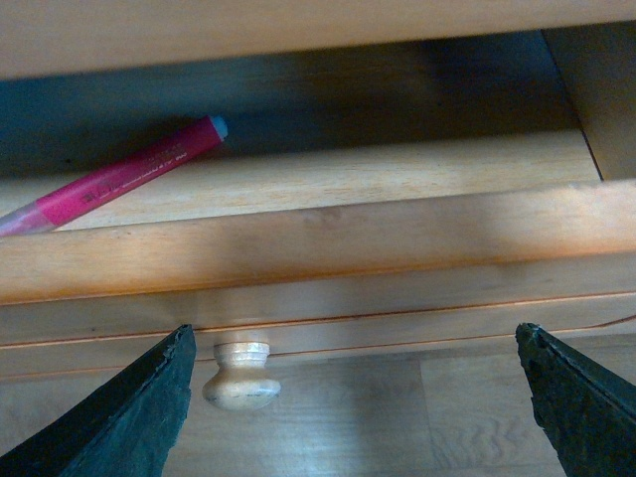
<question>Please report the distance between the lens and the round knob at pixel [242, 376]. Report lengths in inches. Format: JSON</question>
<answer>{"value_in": 4.4}</answer>
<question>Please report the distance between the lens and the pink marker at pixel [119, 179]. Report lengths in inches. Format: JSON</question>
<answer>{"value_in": 7.5}</answer>
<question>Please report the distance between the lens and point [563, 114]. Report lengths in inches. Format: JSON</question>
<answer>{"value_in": 7.9}</answer>
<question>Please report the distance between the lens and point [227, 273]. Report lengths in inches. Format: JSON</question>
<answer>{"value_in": 2.9}</answer>
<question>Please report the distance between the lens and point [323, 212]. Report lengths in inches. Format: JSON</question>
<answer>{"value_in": 2.9}</answer>
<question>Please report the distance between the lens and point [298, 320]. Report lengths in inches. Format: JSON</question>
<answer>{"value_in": 4.1}</answer>
